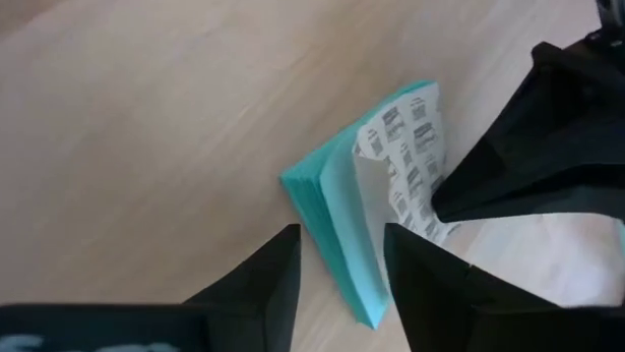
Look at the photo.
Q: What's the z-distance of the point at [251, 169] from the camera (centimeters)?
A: Along the camera's viewing axis, the point at [251, 169] is 10.9 cm out.
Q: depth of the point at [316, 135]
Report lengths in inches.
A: The camera sees the point at [316, 135] at a depth of 4.8 in.
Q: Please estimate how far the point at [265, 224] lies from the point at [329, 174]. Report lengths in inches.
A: Taking depth into account, the point at [265, 224] and the point at [329, 174] are 1.1 in apart.
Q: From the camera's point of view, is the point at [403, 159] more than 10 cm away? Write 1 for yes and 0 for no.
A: 1
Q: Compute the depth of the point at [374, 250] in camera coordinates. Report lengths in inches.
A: The camera sees the point at [374, 250] at a depth of 5.2 in.
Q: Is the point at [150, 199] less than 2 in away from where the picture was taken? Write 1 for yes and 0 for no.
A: 0
